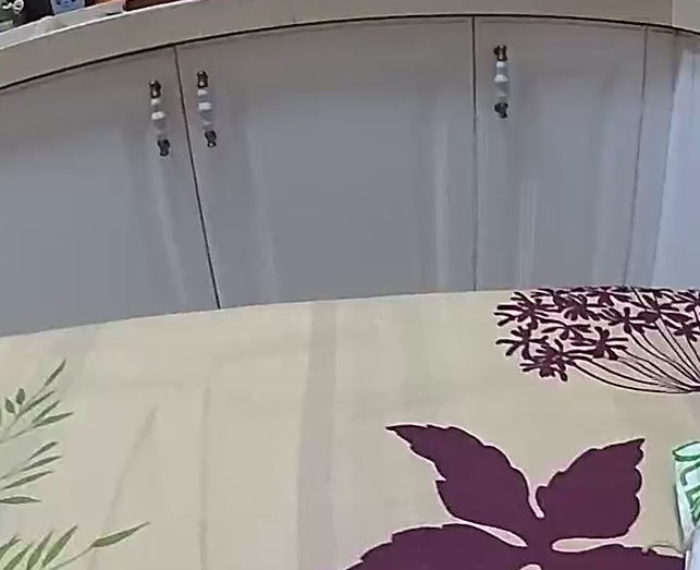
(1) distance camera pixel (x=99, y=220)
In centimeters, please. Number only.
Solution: 101.7
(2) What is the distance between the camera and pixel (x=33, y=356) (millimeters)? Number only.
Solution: 346
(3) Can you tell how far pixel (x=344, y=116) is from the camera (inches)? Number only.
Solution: 39.5
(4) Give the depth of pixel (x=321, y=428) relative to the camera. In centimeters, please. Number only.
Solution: 26.0
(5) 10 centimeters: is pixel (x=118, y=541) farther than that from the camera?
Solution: Yes
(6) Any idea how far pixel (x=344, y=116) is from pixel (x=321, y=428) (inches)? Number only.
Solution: 31.8
